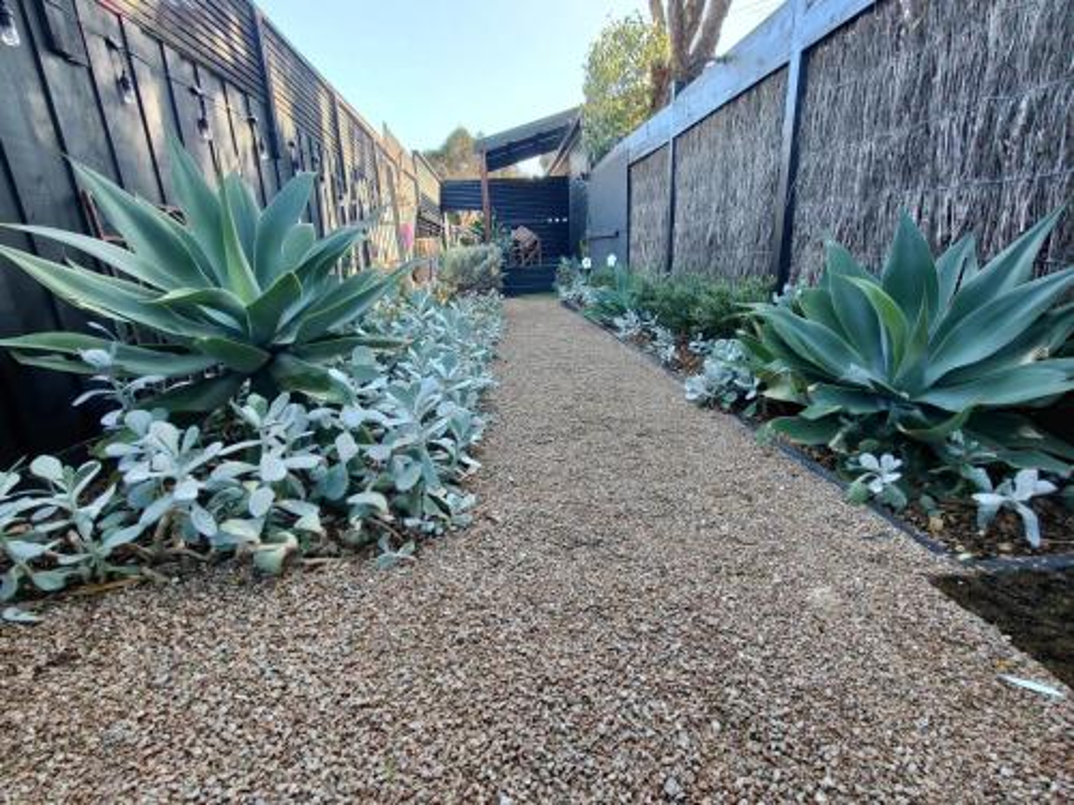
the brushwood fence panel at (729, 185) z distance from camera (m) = 4.11
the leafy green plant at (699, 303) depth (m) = 3.75
